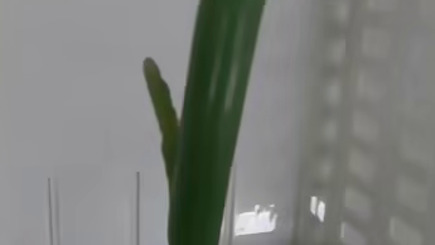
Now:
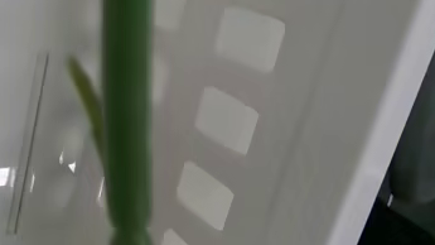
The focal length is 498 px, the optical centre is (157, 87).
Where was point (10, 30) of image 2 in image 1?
[283, 149]
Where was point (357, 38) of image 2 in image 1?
out of view
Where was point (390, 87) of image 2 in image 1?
out of view
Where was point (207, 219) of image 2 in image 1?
out of view
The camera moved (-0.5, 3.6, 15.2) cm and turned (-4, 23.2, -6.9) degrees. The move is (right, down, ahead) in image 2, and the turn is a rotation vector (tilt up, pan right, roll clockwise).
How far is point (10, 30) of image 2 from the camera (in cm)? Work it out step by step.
Match in image 1: (283, 149)
Lens distortion: small
Without the rotation = (283, 149) rotated by (4, -23.2, 6.9) degrees = (72, 115)
Disparity in y = 115 - 30 = 85 px
Pixels from centre = 115 - 87 = 28 px
Depth = (focal length * move down - pixels from centre * move ahead) / disparity = (498 * 3.6 - 28 * 15.2) / 85 = (1792.8 - 425.6) / 85 = 1367.2 / 85 = 16.1 cm
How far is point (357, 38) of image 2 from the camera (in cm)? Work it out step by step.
Match in image 1: out of view, so can't triangulate
Depth ≈ 11.4 cm
